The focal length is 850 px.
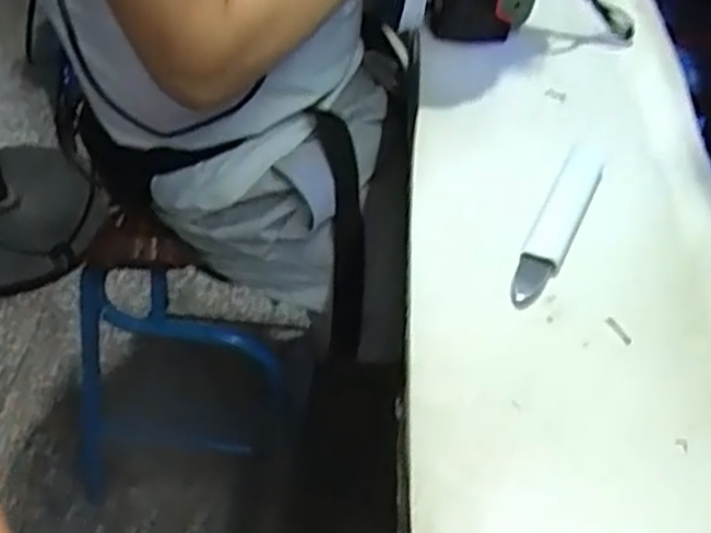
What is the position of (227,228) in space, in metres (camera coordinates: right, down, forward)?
(-0.130, -0.039, 0.865)

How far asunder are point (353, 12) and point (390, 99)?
0.513ft

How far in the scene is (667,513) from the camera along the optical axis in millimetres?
482

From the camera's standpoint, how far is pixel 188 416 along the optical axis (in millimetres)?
1392

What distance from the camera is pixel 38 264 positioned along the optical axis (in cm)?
150.6

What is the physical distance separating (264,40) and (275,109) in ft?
0.460

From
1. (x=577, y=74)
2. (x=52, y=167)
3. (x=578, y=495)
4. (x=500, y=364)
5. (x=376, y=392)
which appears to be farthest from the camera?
(x=52, y=167)

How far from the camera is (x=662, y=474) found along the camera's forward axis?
0.499 meters

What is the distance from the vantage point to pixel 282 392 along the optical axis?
1.331 metres

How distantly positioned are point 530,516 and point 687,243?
0.837 feet

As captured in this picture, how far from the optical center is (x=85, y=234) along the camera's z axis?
95.4cm

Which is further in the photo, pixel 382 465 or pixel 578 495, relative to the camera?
pixel 382 465

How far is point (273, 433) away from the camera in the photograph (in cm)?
134.6

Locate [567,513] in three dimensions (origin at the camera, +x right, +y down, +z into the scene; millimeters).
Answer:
(117, 136, 477)

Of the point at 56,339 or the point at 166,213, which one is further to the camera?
the point at 56,339

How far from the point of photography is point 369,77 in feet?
2.997

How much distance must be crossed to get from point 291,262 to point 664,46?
0.420 metres

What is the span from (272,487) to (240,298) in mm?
329

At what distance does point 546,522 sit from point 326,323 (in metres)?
0.475

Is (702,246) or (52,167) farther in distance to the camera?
(52,167)

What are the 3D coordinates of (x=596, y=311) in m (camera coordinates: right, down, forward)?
(0.162, 0.030, 0.571)

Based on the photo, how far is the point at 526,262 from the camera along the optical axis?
594 mm

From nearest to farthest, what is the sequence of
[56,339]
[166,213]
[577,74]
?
[577,74], [166,213], [56,339]
